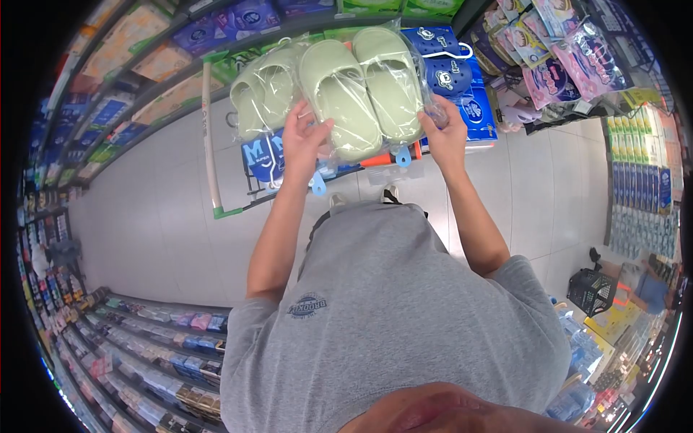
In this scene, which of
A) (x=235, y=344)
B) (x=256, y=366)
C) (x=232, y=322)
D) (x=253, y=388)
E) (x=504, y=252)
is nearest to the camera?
(x=253, y=388)

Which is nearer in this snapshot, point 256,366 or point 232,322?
point 256,366

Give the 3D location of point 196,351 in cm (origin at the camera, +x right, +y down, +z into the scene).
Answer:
(-113.8, 88.4, 109.5)

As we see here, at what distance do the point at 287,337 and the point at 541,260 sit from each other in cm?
223.1

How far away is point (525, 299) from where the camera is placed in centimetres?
21.7

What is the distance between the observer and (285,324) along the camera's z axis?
0.23 m

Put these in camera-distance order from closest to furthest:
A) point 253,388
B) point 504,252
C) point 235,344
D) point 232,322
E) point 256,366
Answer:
1. point 253,388
2. point 256,366
3. point 235,344
4. point 232,322
5. point 504,252

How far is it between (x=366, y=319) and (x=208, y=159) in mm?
565

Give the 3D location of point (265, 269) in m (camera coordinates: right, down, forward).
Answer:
(-0.151, 0.071, 0.345)

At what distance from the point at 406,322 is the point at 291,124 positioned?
33.2cm

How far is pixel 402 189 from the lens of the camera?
4.709 ft

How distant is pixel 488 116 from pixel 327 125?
44.8 cm

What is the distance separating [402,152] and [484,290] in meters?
0.40

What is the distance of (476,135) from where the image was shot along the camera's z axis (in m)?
0.49

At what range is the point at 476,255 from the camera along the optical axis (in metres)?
0.36

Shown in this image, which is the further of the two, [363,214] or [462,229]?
[363,214]

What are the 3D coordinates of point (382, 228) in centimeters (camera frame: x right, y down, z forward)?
(4.1, 0.3, 36.8)

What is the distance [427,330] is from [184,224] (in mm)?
1935

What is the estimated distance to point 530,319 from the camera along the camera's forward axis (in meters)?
0.18

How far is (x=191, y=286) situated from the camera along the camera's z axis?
5.145ft

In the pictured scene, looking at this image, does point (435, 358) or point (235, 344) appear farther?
point (235, 344)

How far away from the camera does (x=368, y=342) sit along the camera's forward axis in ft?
0.64

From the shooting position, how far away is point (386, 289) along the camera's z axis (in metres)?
0.26
